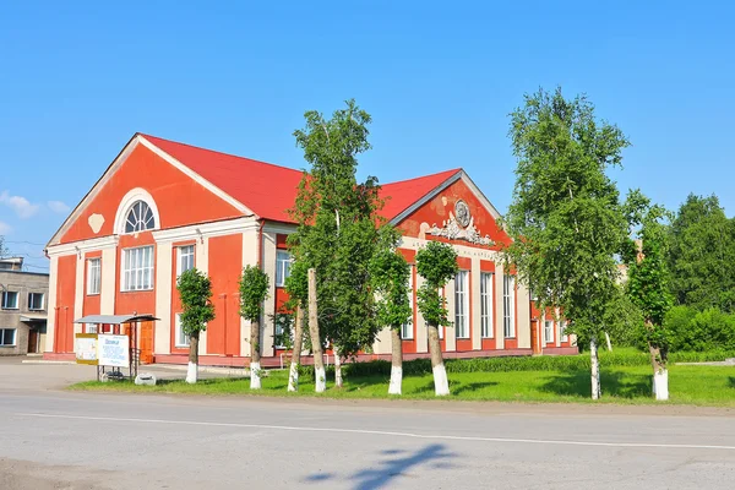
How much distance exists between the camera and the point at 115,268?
124 feet

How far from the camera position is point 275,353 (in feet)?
104

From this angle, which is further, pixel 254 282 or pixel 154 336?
pixel 154 336

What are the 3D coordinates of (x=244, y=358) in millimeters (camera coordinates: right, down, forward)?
(-5357, 4930, 31297)

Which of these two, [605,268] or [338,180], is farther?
[338,180]

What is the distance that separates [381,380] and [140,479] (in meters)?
19.9

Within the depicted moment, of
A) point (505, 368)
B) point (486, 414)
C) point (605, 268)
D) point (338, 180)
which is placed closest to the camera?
point (486, 414)

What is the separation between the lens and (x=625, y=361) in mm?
39156

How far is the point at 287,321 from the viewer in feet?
86.2

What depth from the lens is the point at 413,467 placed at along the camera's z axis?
894 centimetres

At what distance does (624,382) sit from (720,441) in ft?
56.2

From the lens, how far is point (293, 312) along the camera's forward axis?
2639 cm

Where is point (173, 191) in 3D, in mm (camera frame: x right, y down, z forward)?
(-9659, -2651, 35781)

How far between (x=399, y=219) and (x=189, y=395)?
55.2 ft

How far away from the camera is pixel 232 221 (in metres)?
32.6

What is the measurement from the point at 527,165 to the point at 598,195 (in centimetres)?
222

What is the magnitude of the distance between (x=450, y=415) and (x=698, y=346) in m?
42.4

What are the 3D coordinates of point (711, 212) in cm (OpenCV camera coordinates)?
(3663, -346, 7669)

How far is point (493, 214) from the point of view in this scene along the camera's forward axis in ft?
142

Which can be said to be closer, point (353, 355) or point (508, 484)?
point (508, 484)

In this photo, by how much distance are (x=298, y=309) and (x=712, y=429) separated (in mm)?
15049

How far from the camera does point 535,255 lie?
2133 centimetres

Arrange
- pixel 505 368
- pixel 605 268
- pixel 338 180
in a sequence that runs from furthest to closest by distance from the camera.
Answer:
1. pixel 505 368
2. pixel 338 180
3. pixel 605 268
